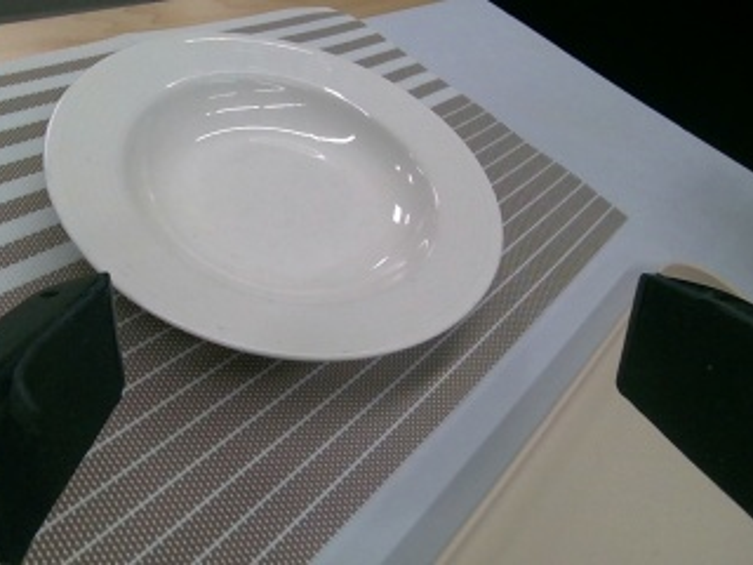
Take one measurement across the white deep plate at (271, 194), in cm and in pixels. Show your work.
Physical size ≈ 20.2 cm
Edges: (46, 146), (500, 251)
Size in the image = √((500 − 46)² + (251 − 146)²) = 466 px
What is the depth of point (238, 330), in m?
0.179
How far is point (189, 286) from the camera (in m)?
0.190
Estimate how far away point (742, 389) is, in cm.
7.3
